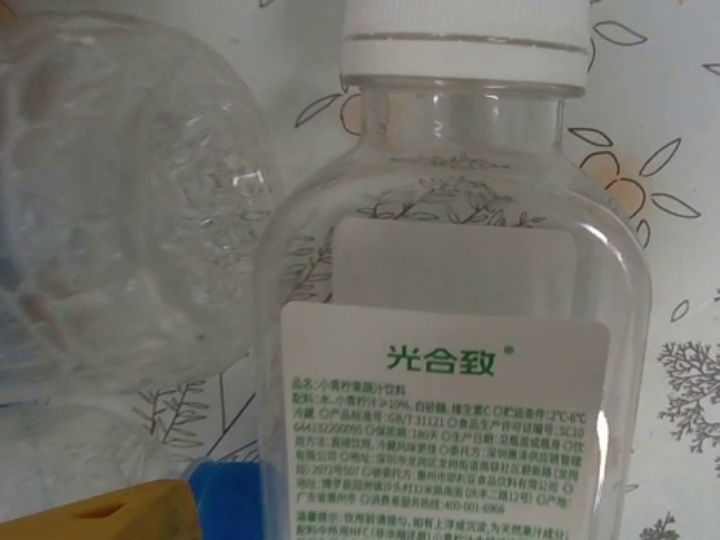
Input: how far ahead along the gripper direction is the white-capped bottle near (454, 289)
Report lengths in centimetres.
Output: approx. 1.6 cm
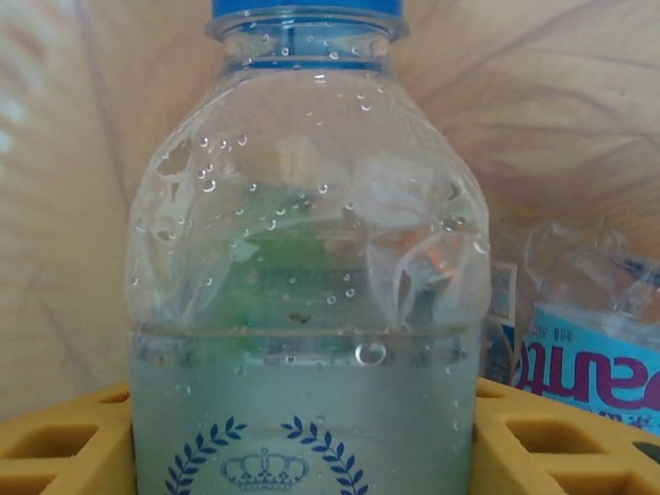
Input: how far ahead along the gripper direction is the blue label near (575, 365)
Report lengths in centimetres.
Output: approx. 5.2 cm
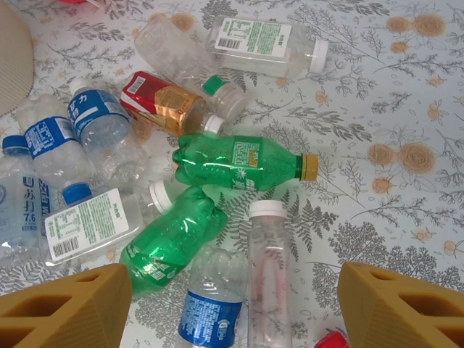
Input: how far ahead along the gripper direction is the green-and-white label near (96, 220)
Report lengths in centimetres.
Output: approx. 19.5 cm
